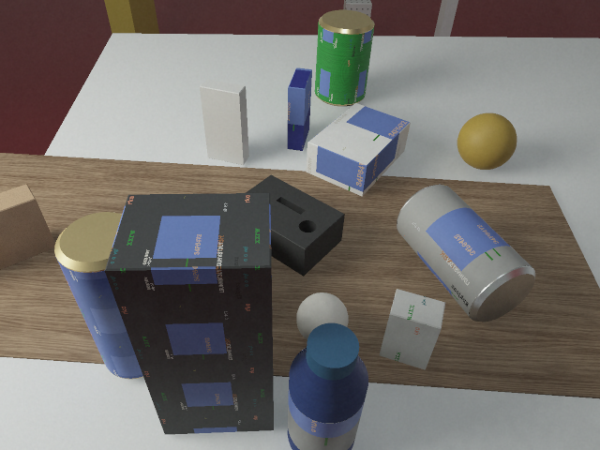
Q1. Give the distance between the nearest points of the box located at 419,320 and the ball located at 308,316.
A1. approx. 1.2in

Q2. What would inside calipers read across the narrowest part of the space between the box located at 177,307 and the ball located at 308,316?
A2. approx. 1.1in

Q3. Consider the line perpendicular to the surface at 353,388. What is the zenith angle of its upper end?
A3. approx. 63°

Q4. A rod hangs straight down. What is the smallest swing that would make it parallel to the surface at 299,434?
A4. approx. 0°

